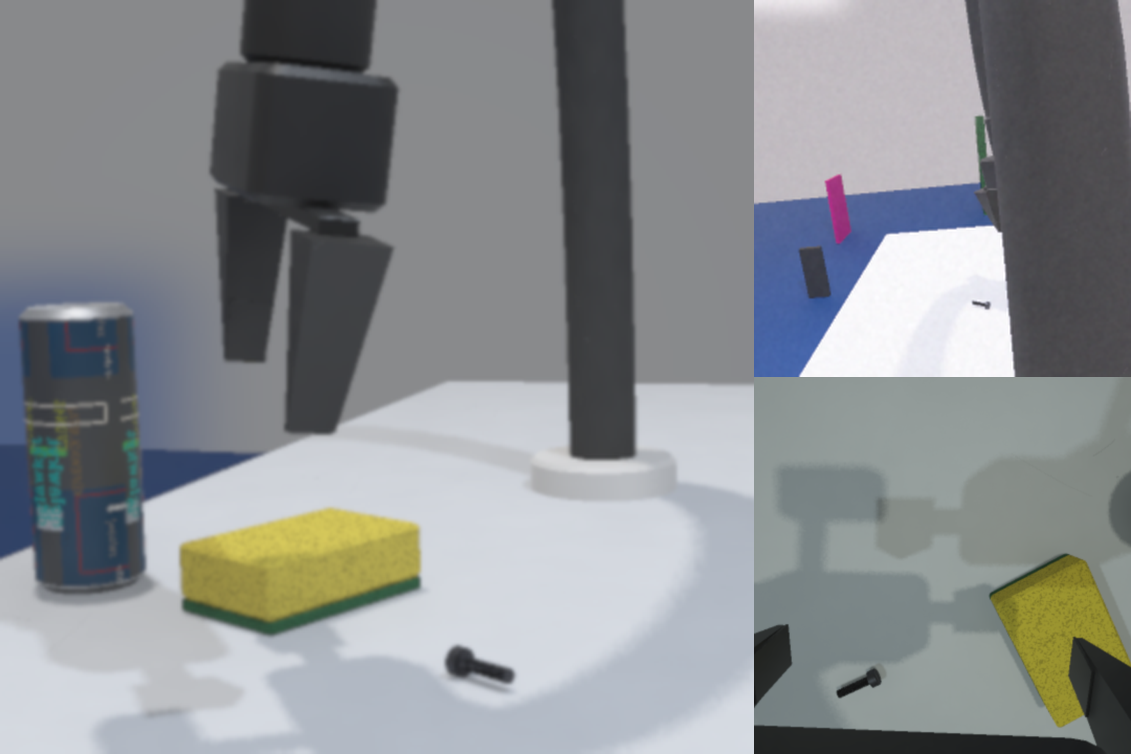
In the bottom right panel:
The camera is separated from point x=1112, y=450 by 247 millimetres.
The camera is separated from point x=815, y=501 by 245 millimetres.
The camera is separated from the bolt at x=869, y=678 by 254 millimetres.
The camera is separated from the sponge at x=1051, y=624 by 232 millimetres.
The camera is separated from point x=1105, y=635 by 235 millimetres.
The camera is separated from point x=1013, y=386 by 238 millimetres.
Along the camera's viewing axis, point x=936, y=724 is 274 millimetres out.
